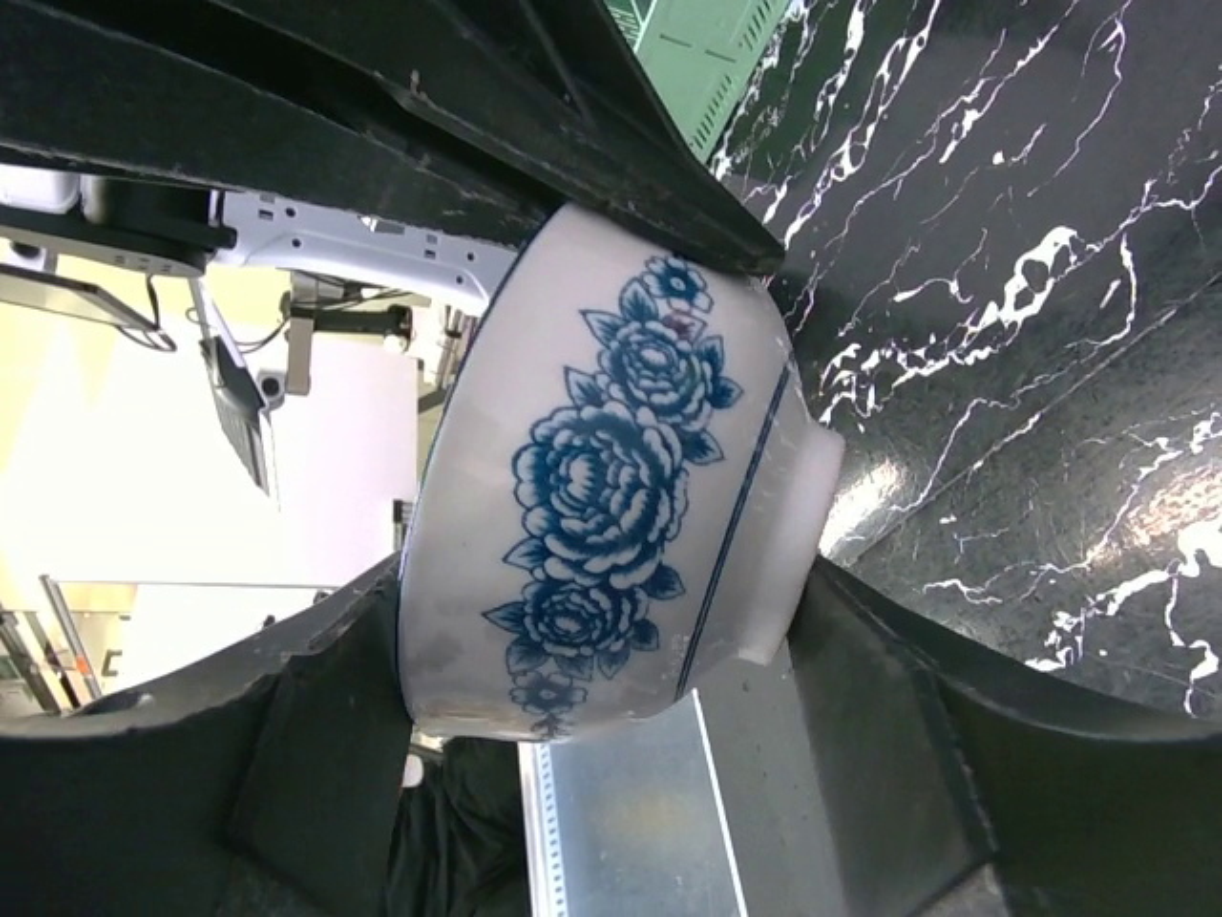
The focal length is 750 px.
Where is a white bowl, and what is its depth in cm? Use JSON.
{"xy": [625, 497], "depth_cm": 10.8}
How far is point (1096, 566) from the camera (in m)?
0.276
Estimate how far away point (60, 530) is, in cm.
208.2
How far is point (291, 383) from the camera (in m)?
1.011
